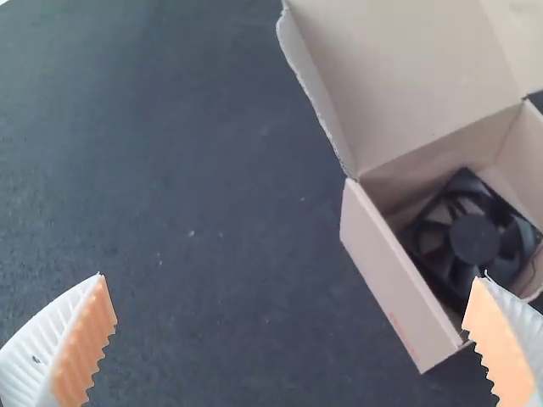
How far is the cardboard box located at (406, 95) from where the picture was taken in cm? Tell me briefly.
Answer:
The depth is 29.3 cm.
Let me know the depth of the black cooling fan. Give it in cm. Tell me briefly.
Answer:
Roughly 32.5 cm from the viewpoint.
